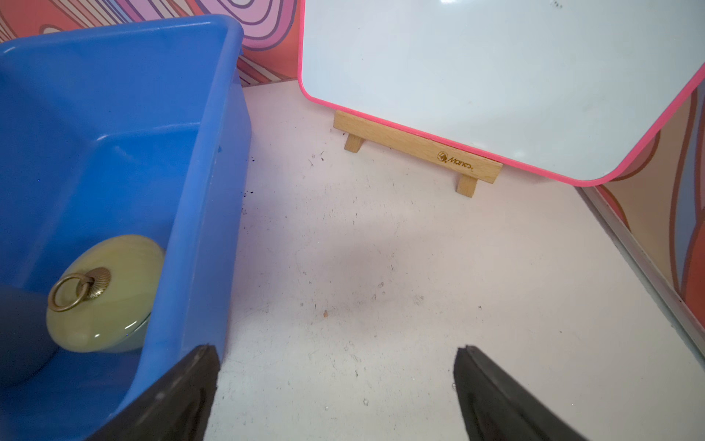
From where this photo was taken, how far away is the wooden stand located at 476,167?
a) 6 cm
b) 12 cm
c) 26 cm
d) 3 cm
c
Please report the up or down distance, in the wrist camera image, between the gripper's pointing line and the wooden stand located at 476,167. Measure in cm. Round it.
2 cm up
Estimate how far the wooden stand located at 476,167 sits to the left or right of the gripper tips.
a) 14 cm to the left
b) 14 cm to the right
b
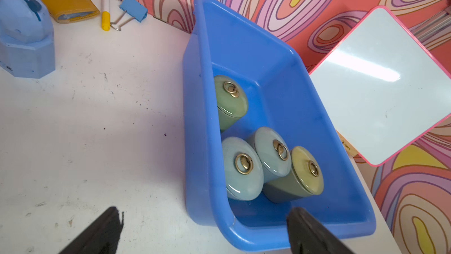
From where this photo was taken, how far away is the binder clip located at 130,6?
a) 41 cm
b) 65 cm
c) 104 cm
a
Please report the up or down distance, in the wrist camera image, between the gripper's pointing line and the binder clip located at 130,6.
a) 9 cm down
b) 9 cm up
b
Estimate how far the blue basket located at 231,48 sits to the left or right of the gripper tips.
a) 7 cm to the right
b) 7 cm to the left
a
